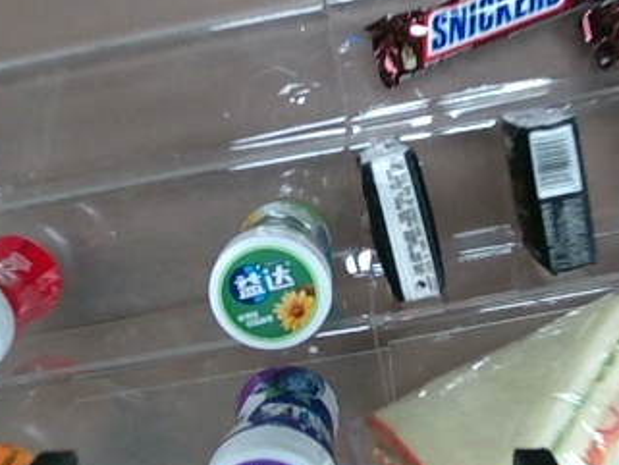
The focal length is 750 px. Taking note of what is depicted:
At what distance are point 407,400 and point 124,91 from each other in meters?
0.275

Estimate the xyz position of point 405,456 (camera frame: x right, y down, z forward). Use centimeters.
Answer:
(4.2, 9.6, 32.2)

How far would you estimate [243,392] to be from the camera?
0.360 metres

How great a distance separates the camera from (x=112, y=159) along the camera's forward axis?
0.497 meters

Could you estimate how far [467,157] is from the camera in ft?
1.567

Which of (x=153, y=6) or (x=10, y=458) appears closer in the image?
(x=10, y=458)

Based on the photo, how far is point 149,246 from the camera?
1.663 feet

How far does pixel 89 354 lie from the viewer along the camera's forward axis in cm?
52.5

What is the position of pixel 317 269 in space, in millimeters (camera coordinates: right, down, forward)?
(4, 16, 332)

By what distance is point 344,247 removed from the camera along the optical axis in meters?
0.497

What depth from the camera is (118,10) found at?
0.476m

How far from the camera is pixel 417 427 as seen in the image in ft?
1.065

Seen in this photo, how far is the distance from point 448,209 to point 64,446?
314mm

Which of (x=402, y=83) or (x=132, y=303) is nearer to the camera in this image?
(x=402, y=83)

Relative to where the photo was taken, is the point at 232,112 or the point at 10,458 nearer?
the point at 10,458

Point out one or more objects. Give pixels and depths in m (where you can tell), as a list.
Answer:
- green gum (269, 288): 0.336 m
- wedge sandwich (525, 438)
- small black box (400, 222): 0.352 m

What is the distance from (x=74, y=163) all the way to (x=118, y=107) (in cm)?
4.9

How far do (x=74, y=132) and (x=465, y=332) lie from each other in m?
0.283
